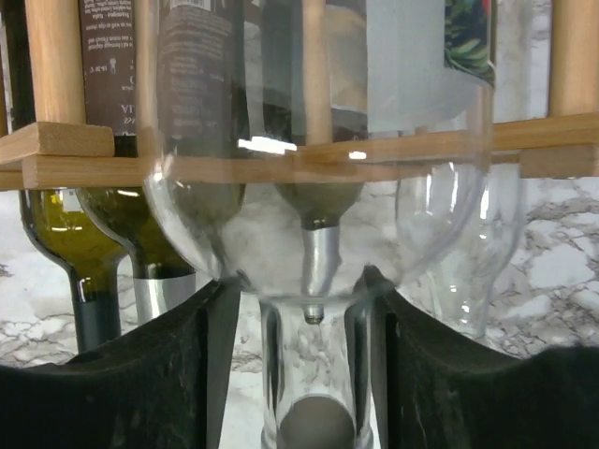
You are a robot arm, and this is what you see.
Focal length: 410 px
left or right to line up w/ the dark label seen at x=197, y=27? Should be left.
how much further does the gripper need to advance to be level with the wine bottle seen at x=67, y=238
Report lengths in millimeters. Looks like 72 mm.
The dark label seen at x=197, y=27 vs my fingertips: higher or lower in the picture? In the picture, the dark label seen at x=197, y=27 appears higher than the fingertips.
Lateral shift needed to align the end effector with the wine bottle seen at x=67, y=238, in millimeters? Just about 147 mm to the left.
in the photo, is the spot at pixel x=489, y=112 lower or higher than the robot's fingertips The spot at pixel x=489, y=112 is higher in the photo.
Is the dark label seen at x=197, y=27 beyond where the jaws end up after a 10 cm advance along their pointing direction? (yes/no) no
